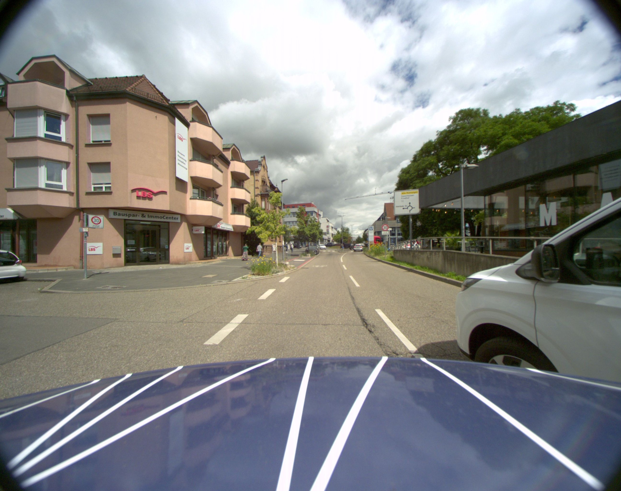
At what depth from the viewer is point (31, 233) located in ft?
43.8

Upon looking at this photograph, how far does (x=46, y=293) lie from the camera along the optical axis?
7.69m

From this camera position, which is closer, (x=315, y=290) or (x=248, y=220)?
(x=315, y=290)

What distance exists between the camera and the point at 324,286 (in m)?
8.88

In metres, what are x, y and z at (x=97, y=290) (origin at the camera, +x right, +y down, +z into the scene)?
(-8.29, 1.64, 8.42)

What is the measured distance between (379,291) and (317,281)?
3.39m

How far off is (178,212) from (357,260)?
51.0 ft

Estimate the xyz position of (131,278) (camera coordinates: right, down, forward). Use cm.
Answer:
(-884, 150, 1068)

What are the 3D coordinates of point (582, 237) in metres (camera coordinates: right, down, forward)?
(9.57, -0.36, 7.72)

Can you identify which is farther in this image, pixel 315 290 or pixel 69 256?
pixel 69 256

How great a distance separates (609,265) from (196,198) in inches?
700

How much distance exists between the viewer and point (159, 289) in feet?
28.3

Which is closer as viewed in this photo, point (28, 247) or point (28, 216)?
point (28, 216)

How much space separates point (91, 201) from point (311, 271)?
1332 centimetres

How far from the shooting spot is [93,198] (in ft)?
40.9

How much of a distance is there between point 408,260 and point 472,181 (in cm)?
587

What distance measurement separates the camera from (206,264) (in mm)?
16363

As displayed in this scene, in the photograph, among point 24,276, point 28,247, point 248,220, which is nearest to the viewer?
point 24,276

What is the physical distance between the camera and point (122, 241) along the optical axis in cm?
1325

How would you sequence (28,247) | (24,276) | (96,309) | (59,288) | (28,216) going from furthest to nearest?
(28,247), (28,216), (24,276), (59,288), (96,309)

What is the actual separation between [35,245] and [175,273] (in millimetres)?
9552

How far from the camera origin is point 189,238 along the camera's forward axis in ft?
52.9

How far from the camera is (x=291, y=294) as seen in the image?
25.1ft
